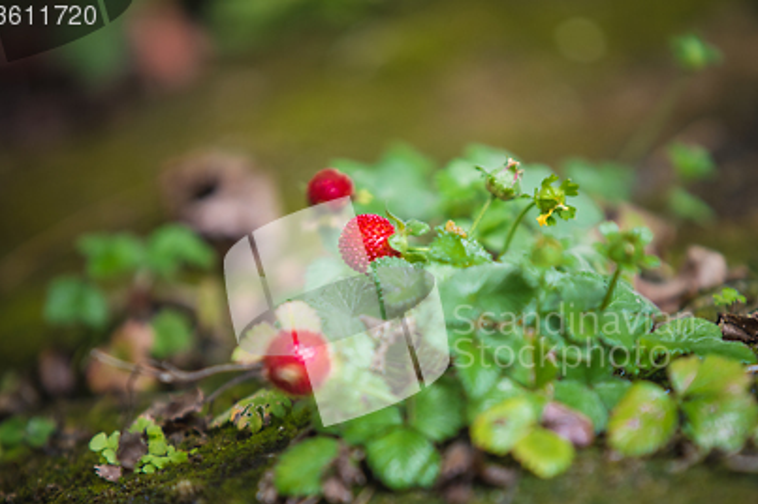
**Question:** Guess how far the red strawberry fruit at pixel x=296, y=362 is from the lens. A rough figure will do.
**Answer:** The estimated depth of the red strawberry fruit at pixel x=296, y=362 from the camera is 0.11 m.

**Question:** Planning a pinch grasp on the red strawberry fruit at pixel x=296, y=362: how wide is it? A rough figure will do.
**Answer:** The red strawberry fruit at pixel x=296, y=362 measures 0.01 m across.

